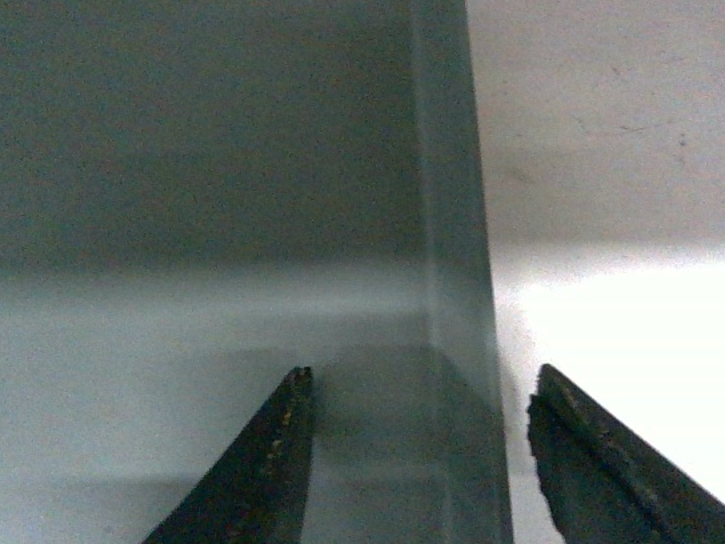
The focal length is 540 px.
<question>From the camera's viewpoint, is pixel (115,90) closer in than pixel (437,512)? Answer in JSON.</question>
<answer>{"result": false}</answer>
<question>How far does the camera sit from pixel (684,436), in centimeters? Answer in JSON.</question>
<answer>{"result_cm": 10.1}</answer>
<question>Pixel (125,247) is how far from pixel (64,484), in centimeters? Answer in JSON.</question>
<answer>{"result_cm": 4.8}</answer>
<question>So how far away from us is pixel (64,492) in this picture, in centimeters? Answer in JSON.</question>
<answer>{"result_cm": 10.2}</answer>
